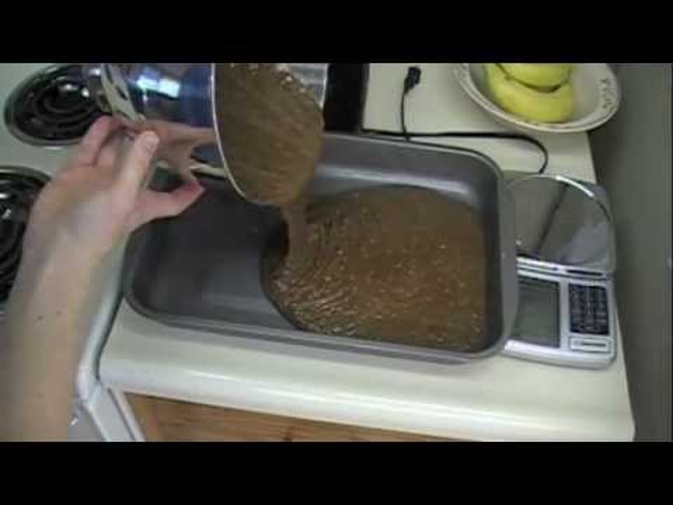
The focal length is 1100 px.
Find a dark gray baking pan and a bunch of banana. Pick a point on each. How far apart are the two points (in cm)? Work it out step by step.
Dark gray baking pan: at (240, 232), depth ~ 126.3 cm
Bunch of banana: at (533, 90), depth ~ 130.1 cm
Difference in the image plane ~ 38.3 cm
Depth difference = 130.1 - 126.3 = 3.8 cm
Straight-line distance = sqrt(difference in the image plane**2 + depth difference**2) = sqrt(38.3**2 + 3.8**2) = 38.5 cm
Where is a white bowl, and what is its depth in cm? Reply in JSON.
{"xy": [585, 89], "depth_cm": 134.6}
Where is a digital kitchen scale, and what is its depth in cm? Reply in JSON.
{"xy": [564, 274], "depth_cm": 117.7}
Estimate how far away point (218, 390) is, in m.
1.106
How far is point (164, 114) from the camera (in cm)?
101.1
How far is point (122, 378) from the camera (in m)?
1.111
